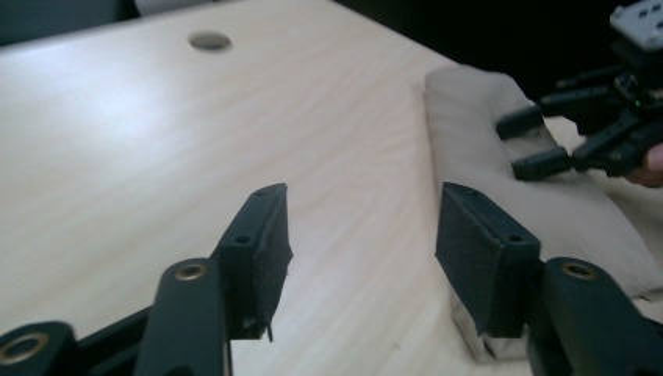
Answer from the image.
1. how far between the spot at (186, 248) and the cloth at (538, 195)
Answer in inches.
Estimated: 11 inches.
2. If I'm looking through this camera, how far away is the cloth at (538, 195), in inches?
It's about 11 inches away.
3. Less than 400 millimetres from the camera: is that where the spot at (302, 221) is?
Yes
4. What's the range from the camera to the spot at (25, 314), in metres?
0.19 metres.
